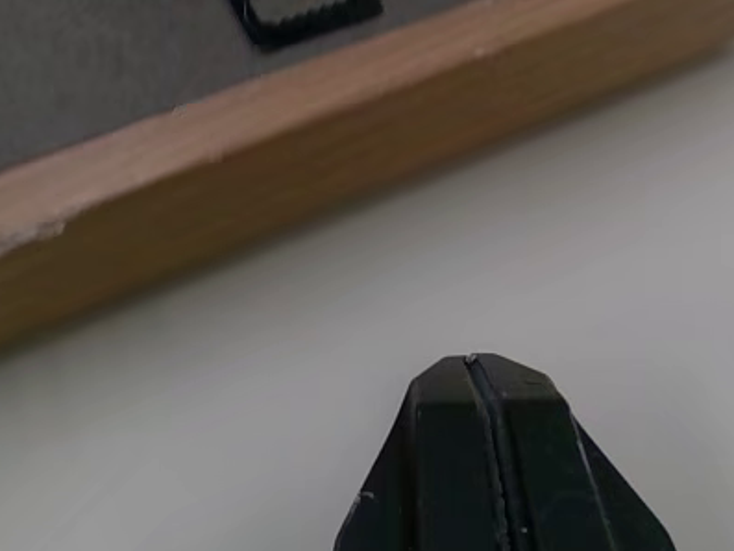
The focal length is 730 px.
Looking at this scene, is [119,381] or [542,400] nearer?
[542,400]

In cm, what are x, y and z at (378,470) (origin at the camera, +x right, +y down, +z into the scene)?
(0.1, 2.0, 7.3)

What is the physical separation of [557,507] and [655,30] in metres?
0.093

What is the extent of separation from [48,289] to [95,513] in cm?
3.1

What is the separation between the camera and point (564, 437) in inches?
2.72

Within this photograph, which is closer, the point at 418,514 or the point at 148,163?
the point at 418,514

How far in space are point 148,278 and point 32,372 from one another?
0.022 meters

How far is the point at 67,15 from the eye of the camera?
117 millimetres

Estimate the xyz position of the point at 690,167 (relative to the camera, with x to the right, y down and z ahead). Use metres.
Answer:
(0.058, -0.019, 0.129)

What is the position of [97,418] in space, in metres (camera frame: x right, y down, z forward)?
(-0.039, 0.021, 0.106)

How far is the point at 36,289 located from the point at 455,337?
0.060m

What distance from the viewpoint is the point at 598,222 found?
0.123m

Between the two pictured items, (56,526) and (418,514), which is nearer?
(418,514)

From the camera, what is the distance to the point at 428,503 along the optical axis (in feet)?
0.211

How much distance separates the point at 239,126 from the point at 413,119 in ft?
0.088

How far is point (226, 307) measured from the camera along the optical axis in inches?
4.49

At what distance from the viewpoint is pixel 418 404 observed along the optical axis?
0.245 feet

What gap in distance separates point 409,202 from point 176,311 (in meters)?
0.042

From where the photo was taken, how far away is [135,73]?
0.111 meters

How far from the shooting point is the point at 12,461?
10.3cm

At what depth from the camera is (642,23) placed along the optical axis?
4.72 inches
